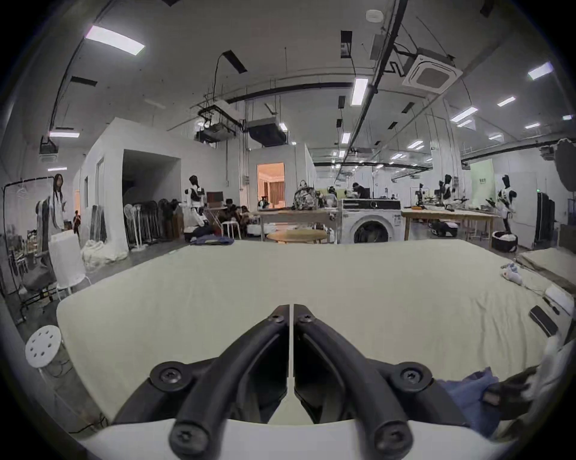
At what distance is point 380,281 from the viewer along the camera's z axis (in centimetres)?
52.2

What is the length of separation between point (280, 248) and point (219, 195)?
17.062ft

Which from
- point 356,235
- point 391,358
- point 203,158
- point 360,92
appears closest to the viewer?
point 391,358

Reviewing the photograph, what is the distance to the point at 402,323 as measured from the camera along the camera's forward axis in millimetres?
306

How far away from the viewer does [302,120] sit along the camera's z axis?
7.676 m

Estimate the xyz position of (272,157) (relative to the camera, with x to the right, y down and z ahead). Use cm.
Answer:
(-63.9, -289.8, 633.2)

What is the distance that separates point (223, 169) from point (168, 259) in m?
6.107

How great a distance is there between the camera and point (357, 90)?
2812mm

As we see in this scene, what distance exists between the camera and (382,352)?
0.788 feet

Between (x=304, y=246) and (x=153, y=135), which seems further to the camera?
(x=153, y=135)

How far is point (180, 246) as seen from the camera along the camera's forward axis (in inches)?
127.20

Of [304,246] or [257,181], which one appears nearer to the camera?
[304,246]

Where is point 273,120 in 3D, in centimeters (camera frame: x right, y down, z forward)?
(-47.8, -345.5, 462.7)

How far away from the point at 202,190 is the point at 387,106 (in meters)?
8.086

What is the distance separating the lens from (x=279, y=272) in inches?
25.39

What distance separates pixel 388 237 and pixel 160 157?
211.64 inches

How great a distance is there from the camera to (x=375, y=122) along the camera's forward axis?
718.8 cm

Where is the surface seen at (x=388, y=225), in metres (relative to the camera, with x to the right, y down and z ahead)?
(0.932, -0.046, 1.423)

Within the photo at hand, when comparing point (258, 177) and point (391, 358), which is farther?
point (258, 177)

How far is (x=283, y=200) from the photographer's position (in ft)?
22.386

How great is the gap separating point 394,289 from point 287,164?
6.431 metres

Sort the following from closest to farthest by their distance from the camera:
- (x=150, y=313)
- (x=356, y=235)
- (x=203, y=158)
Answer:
(x=150, y=313), (x=356, y=235), (x=203, y=158)

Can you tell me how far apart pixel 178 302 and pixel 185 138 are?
18.513 ft
